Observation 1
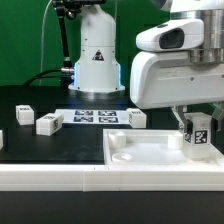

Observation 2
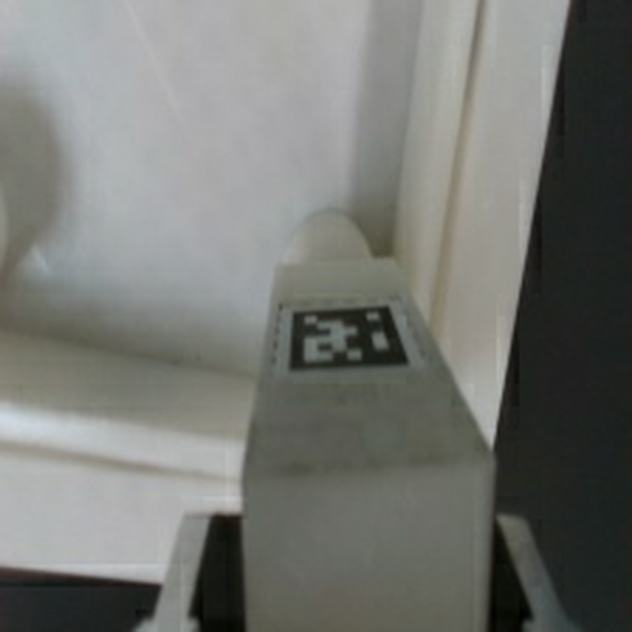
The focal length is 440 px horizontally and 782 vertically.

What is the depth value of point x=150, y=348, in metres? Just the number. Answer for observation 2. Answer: 0.144
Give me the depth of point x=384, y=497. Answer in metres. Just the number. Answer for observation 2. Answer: 0.061
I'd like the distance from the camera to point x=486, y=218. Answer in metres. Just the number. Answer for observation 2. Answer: 0.119
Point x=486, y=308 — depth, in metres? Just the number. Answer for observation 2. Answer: 0.124
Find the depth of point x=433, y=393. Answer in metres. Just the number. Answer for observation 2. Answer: 0.073
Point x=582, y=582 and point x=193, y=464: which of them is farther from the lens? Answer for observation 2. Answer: point x=582, y=582
